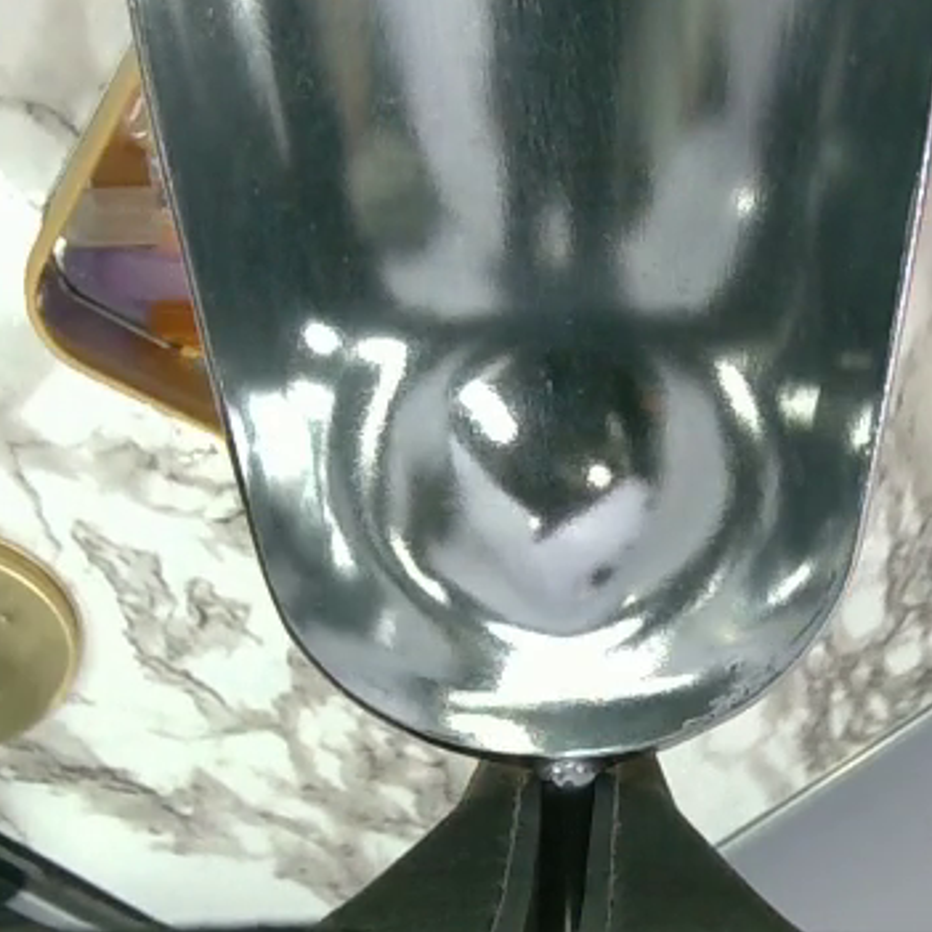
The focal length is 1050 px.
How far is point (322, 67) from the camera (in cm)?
8.3
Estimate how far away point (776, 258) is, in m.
0.095
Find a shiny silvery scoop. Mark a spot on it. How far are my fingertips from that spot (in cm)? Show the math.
Where the fingertips would meet: at (583, 746), depth ≈ 14.9 cm
Shiny silvery scoop: at (550, 237), depth ≈ 9.2 cm
Forward = object depth − fingertip depth = 9.2 − 14.9 = -5.7 cm
Right of the fingertips ≈ -0.1 cm
Down from the fingertips ≈ -5.2 cm
Total distance = √(forward² + right² + down²) = √((-5.7)² + (-0.1)² + (-5.2)²) = 7.7 cm
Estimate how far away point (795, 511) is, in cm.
10.5
